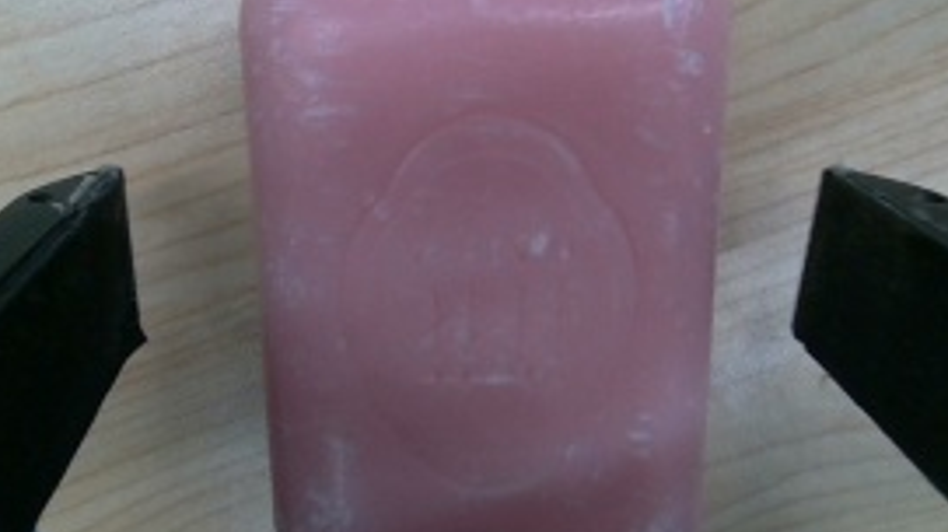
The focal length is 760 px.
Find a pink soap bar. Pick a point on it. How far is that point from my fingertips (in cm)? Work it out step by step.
Where the fingertips would meet: at (457, 236), depth ≈ 11.2 cm
Pink soap bar: at (484, 78), depth ≈ 7.9 cm
Ahead = object depth − fingertip depth = 7.9 − 11.2 = -3.3 cm
Right of the fingertips ≈ 0.0 cm
Down from the fingertips ≈ -1.8 cm
Straight-line distance = √(ahead² + right² + down²) = √((-3.3)² + 0.0² + (-1.8)²) = 3.8 cm
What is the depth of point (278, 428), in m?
0.09
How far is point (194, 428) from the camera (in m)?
0.12
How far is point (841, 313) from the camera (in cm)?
8.4
